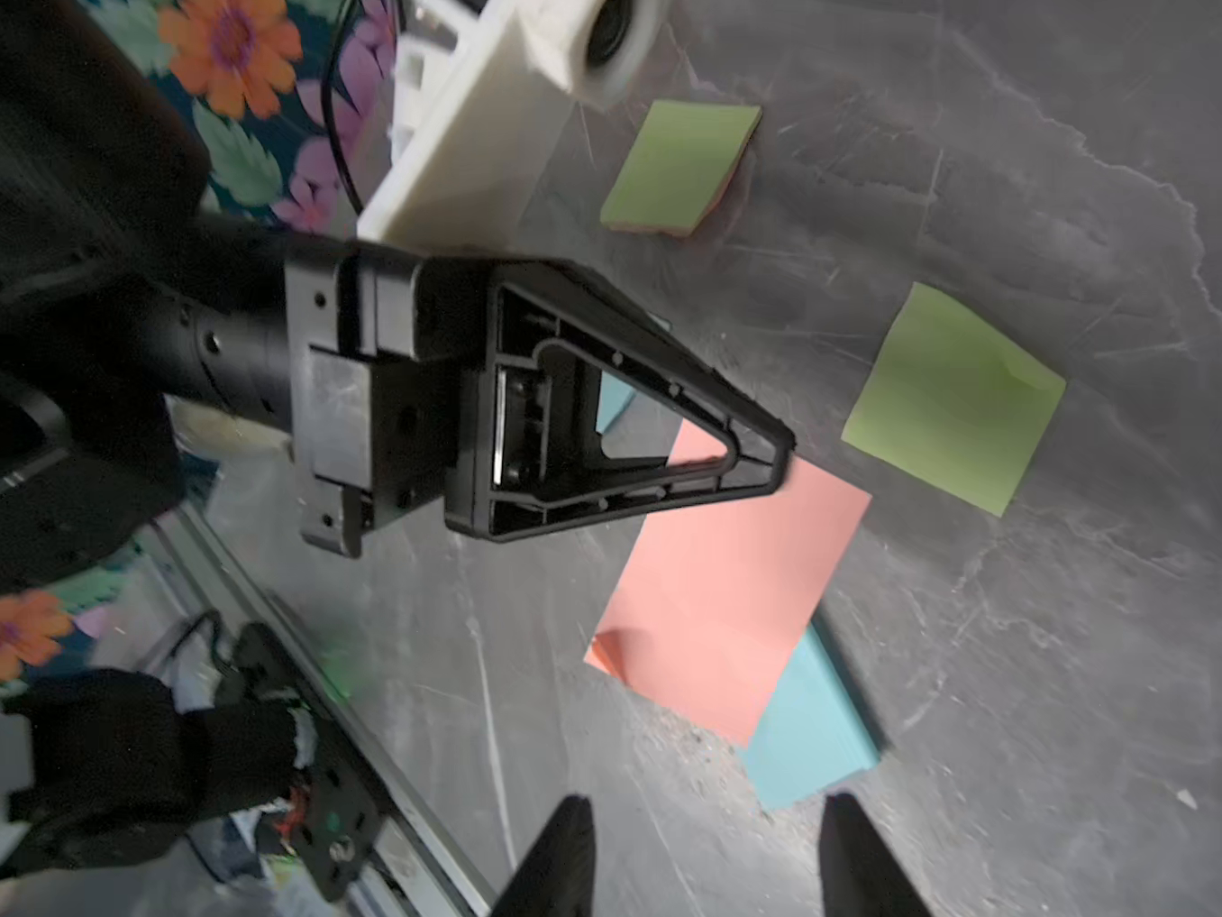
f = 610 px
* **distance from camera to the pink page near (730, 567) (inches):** 6
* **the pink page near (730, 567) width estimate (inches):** 2
